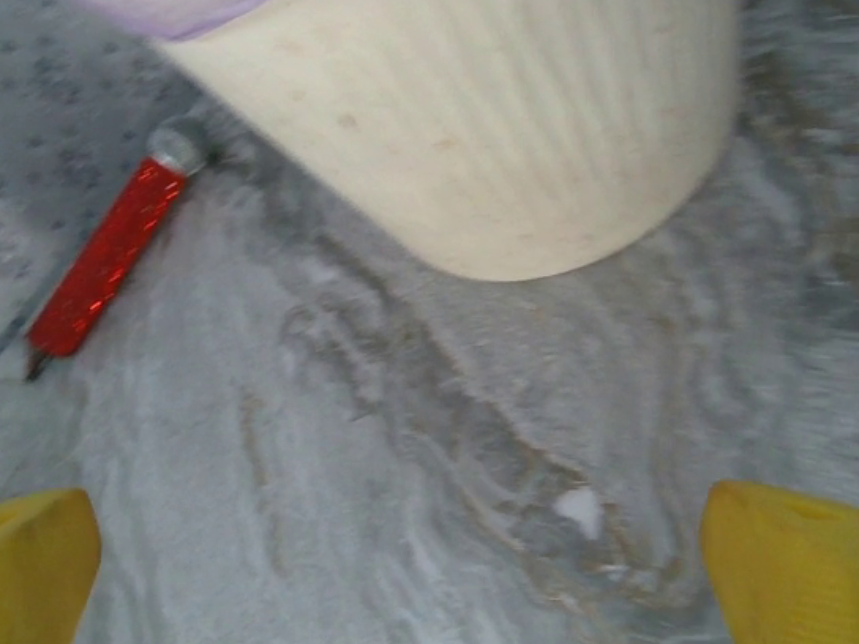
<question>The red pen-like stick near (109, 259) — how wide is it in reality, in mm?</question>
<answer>39 mm</answer>
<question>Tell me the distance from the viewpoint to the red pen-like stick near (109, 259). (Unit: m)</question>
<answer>0.517 m</answer>
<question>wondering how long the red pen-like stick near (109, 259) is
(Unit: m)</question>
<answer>0.243 m</answer>
